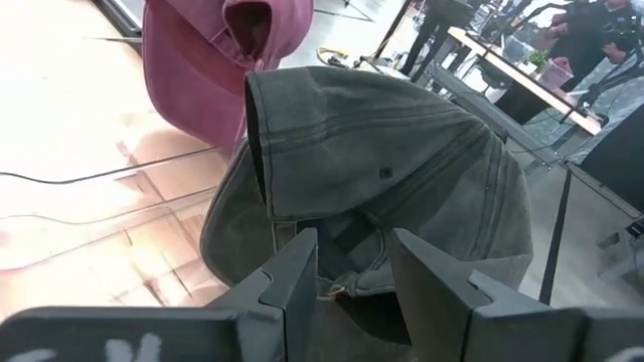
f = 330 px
(1) Compute the depth of the hat at (213, 39) in camera coordinates.
Solution: 322 millimetres.
(2) how much left or right till im lined up with the hat at (213, 39)
Solution: 120 millimetres left.
(3) In the wrist camera image, does the gripper need to move up or down to point straight at the hat at (213, 39)?
Solution: Up.
